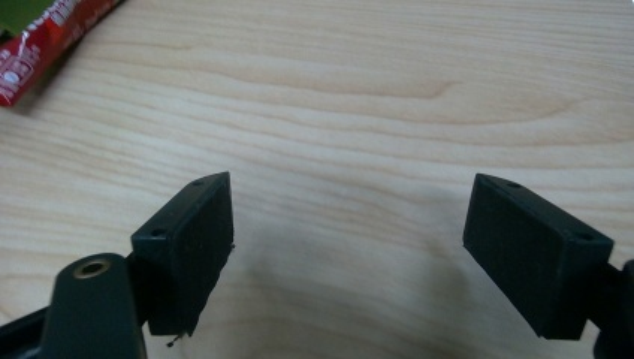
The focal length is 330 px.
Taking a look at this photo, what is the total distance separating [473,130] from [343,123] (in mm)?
55

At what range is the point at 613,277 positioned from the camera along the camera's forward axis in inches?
2.43

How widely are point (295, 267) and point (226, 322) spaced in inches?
1.09

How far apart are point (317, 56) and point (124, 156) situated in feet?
0.332

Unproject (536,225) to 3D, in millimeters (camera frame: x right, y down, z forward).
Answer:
(47, 10, 69)

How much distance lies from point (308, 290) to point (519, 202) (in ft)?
0.220

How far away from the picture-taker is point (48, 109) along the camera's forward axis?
153mm

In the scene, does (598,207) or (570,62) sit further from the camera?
(570,62)

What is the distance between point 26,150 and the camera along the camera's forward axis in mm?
142

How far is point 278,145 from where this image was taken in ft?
0.451

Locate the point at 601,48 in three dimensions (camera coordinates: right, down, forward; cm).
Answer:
(14.1, -6.4, 16.0)

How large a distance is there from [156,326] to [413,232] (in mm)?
84

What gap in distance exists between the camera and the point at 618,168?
0.126 meters

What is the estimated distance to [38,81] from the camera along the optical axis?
0.163 m

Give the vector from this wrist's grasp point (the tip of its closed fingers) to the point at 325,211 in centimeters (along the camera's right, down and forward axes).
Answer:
(-0.6, 0.6, 0.9)

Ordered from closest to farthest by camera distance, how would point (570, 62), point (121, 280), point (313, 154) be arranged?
point (121, 280)
point (313, 154)
point (570, 62)

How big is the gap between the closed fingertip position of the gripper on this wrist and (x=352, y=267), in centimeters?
2.4

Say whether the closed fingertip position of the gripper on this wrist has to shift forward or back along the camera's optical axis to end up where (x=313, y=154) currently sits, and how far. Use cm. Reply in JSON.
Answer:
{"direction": "forward", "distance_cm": 2.2}

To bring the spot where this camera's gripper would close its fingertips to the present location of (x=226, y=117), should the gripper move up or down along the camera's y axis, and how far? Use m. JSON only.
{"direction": "up", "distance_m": 0.034}

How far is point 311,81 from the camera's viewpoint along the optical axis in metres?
0.155

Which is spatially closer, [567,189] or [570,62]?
[567,189]

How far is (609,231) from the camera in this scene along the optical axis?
0.374ft

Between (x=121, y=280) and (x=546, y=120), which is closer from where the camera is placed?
(x=121, y=280)

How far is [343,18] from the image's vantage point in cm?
17.9

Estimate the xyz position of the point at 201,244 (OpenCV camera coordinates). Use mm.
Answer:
(-27, 15, 76)

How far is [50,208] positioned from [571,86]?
9.04 inches

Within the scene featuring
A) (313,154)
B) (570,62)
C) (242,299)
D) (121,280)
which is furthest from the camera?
(570,62)
